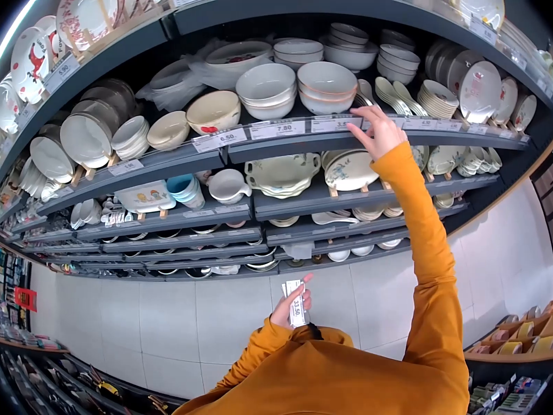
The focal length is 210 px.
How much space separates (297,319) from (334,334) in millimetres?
227

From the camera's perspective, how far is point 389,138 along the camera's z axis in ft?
0.946

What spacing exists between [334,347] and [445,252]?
293mm

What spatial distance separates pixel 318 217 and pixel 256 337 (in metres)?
0.609

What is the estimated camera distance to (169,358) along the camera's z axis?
1.226m

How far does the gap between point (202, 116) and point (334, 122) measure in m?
0.267

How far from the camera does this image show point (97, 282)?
1.479 m

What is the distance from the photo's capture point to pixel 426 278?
0.995ft

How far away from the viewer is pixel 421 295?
29.2 cm

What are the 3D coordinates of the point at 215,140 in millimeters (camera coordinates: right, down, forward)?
(-113, -125, 369)

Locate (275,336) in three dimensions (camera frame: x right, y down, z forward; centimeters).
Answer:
(-0.2, 26.7, 38.0)

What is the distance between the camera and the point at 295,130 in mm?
376

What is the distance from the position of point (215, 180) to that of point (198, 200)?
3.49 inches

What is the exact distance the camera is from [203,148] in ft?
1.252

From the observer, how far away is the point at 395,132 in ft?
0.947

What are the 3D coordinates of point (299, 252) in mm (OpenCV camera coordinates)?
(119, 237, 1091)

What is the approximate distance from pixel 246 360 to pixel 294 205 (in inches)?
18.04

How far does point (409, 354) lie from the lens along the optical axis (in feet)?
0.782
